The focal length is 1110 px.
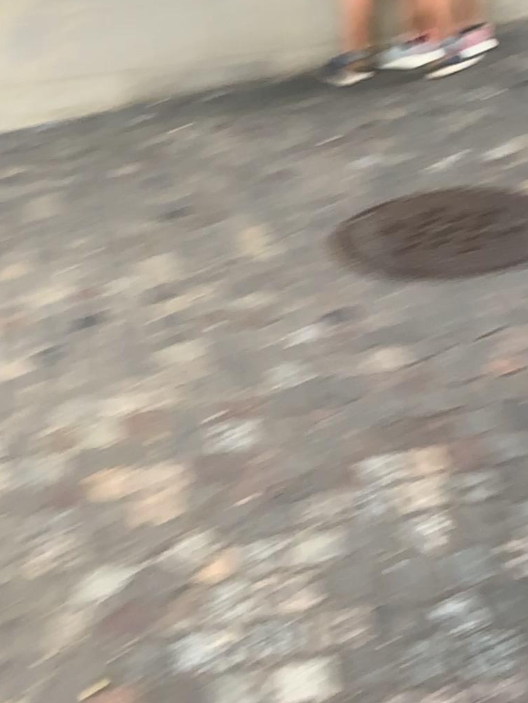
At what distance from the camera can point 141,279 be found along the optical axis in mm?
3255

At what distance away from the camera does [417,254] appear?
321cm

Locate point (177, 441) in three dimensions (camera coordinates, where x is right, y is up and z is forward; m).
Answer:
(-0.19, -0.20, 2.48)

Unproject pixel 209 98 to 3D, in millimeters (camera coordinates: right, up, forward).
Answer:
(-244, 1132, 4954)

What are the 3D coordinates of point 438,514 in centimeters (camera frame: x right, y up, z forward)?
(34, -31, 215)

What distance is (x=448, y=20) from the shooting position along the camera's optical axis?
4843 mm

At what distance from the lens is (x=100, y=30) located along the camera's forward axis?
4.91 metres

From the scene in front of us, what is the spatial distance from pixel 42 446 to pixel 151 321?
615 millimetres

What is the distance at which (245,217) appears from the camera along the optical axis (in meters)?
3.61

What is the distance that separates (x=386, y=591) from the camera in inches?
77.5

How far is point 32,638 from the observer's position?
1944mm

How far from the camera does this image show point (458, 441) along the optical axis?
2357mm

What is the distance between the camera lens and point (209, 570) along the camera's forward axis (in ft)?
6.80
